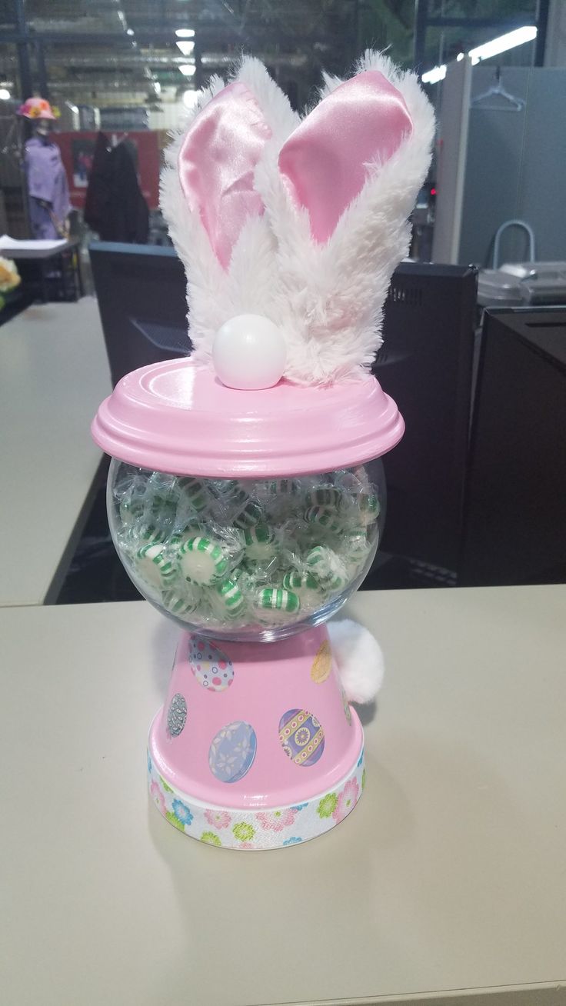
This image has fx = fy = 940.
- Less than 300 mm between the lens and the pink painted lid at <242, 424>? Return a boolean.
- False
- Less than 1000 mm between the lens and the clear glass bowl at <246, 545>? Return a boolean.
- True
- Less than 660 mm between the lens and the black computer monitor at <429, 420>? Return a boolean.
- False
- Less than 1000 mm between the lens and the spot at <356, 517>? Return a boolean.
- True
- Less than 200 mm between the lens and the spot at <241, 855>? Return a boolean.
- False
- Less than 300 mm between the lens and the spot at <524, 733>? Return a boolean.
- False
